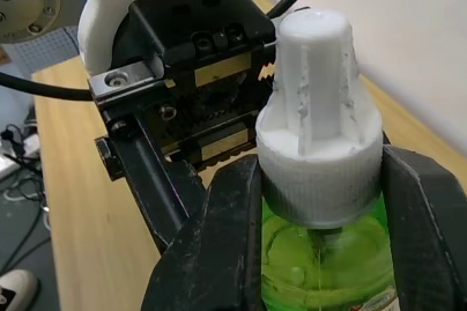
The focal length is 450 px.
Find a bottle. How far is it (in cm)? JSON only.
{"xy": [331, 301], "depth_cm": 9.9}
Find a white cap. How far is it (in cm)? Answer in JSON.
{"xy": [320, 131], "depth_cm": 8.3}
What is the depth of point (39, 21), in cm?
17.8
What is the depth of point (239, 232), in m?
0.07
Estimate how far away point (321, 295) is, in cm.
9.9
